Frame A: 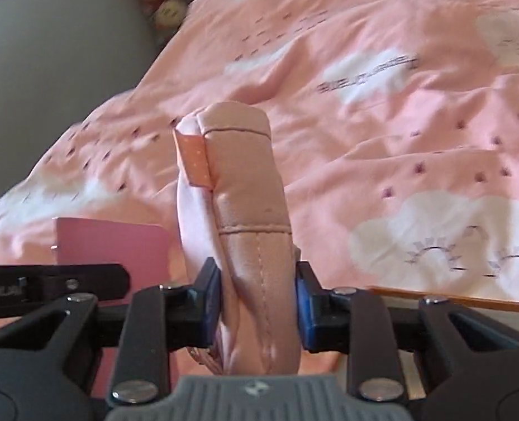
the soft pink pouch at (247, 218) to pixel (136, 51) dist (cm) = 211
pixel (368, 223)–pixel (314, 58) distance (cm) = 39
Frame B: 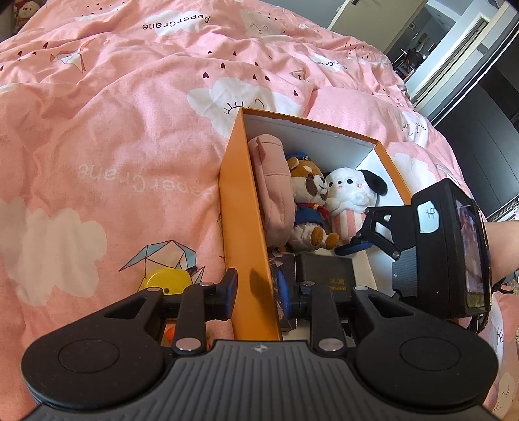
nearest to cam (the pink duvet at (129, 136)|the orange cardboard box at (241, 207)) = orange cardboard box
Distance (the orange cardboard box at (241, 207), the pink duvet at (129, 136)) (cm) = 18
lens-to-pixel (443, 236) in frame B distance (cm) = 12
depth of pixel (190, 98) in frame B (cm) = 33
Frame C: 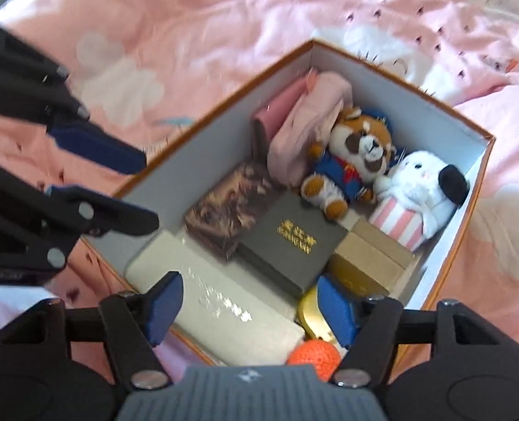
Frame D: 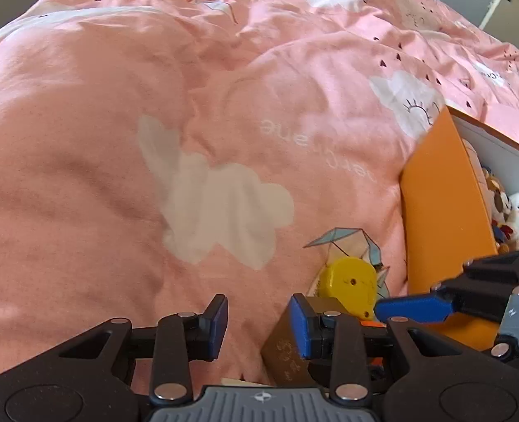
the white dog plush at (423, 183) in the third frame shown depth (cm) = 29
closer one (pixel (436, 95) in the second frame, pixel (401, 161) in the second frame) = pixel (401, 161) in the second frame
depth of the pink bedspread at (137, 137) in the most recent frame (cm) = 19
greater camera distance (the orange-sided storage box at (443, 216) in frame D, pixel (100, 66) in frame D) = orange-sided storage box at (443, 216) in frame D
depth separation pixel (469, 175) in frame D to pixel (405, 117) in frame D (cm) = 17
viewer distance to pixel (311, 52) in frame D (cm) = 38
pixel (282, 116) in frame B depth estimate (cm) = 26
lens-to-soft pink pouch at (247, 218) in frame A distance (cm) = 14
